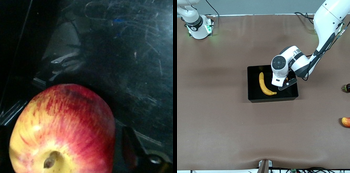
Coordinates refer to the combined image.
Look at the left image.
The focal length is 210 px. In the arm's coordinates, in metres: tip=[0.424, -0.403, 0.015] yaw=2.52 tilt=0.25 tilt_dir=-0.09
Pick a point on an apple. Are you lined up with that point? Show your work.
Apple: at (63, 140)
Going straight down, the gripper lands at: (64, 138)
Gap right in the picture: about 0.013 m
Gap up in the picture: about 0.029 m
Picture right, in the arm's axes = (cos(yaw), sin(yaw)) = (cos(2.52), sin(2.52)) = (-0.813, 0.582)
Picture up, in the arm's axes = (-sin(yaw), cos(yaw)) = (-0.582, -0.813)
Move = gap right * picture right + gap up * picture up = 0.013 * (-0.813, 0.582) + 0.029 * (-0.582, -0.813) = (-0.027, -0.016) m
Goal = tip + move = (0.424, -0.403) + (-0.027, -0.016) = (0.397, -0.419) m
Distance to move = sqrt((-0.027)^2 + (-0.016)^2) = 0.031 m
Lined up (within 0.02 m)? 0.031 >= 0.02, so no
